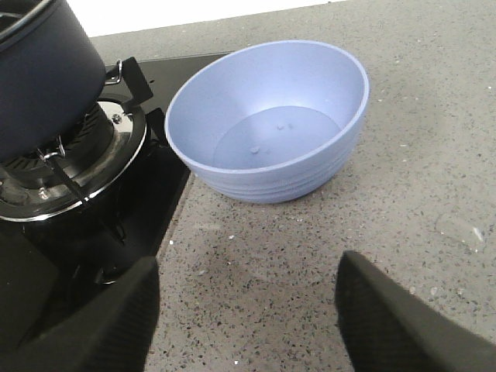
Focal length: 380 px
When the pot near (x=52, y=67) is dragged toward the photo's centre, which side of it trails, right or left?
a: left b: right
a

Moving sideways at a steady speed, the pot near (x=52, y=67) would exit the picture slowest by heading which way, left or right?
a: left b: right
b

